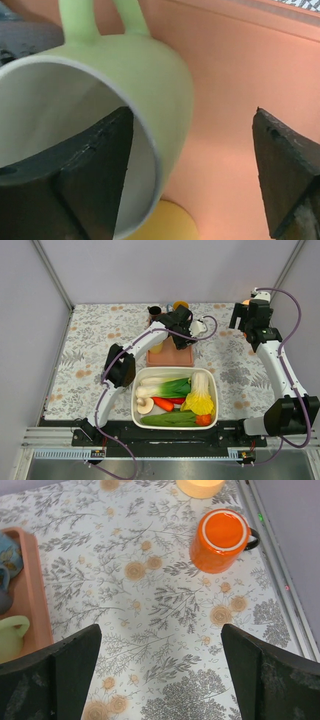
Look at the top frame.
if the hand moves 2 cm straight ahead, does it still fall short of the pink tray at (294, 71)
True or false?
true
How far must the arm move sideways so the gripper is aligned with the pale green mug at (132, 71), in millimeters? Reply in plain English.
With respect to the gripper tips, the lateral displacement of the pale green mug at (132, 71) is 23 mm left.
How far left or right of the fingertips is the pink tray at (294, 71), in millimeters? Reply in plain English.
The lateral shift required before the jaws line up with the pink tray at (294, 71) is 64 mm right.
